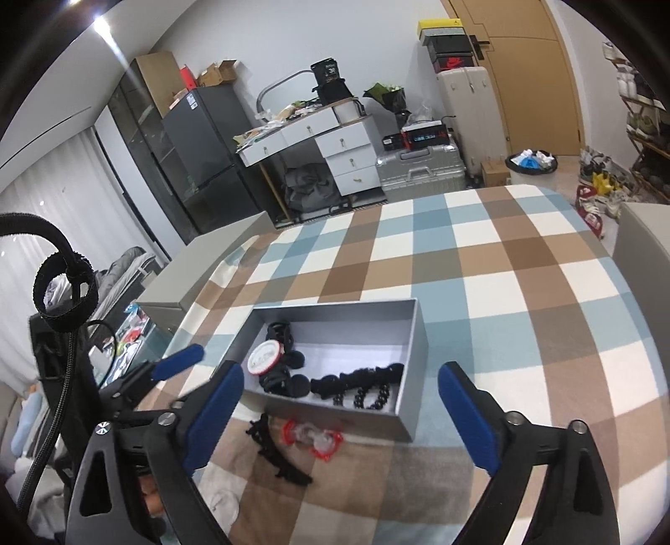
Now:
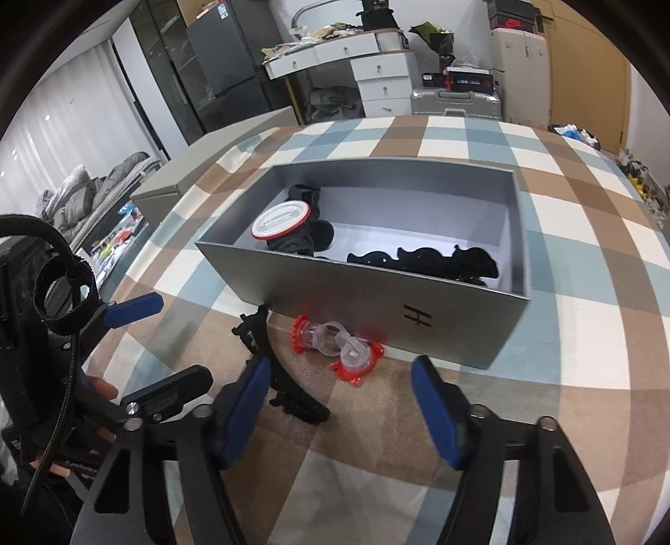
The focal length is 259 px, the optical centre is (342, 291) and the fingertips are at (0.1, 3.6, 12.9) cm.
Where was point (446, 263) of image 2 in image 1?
[372, 378]
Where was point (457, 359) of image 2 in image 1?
[389, 439]
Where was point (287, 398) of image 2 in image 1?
[286, 472]
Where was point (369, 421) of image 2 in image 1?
[338, 480]
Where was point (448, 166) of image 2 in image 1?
[372, 304]
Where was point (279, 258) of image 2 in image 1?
[265, 396]
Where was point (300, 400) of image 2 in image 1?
[294, 473]
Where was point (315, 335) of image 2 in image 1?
[297, 433]
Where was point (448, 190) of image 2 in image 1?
[375, 319]
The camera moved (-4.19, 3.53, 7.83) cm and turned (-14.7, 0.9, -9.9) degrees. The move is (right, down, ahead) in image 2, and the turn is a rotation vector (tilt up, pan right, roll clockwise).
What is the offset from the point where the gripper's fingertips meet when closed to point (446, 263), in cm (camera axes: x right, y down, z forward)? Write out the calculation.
Match in image 1: (372, 378)
Lens distortion: small
Without the rotation = (372, 378) rotated by (14.7, -0.9, 9.9) degrees = (357, 312)
Shift in x = 357 - 446 = -89 px
Pixels from centre = 357 - 342 = 15 px
Depth = (focal length * move right - pixels from centre * move ahead) / shift = (259 * (-4.19) - 15 * 7.83) / (-89) = (-1085.21 - 117.45) / (-89) = -1202.66 / (-89) = 13.5 cm
Right of the camera ≈ 5.8 cm
Down from the camera ≈ -1.5 cm
Offset = (right, down, depth) - fingertips = (5.8, -1.5, 13.5) - (0.1, 3.6, 12.9) = (5.7, -5.1, 0.6) cm
If I closed now, would that point be between the fingertips? no
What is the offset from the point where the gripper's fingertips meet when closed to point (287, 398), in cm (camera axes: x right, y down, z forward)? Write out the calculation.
Match in image 1: (286, 472)
Lens distortion: too large to triangulate
Depth by eye ≈ 12.7 cm
Right of the camera ≈ -2.9 cm
Down from the camera ≈ 5.7 cm
Offset = (right, down, depth) - fingertips = (-2.9, 5.7, 12.7) - (0.1, 3.6, 12.9) = (-3.0, 2.1, -0.2) cm
If I closed now, would that point be between the fingertips? no
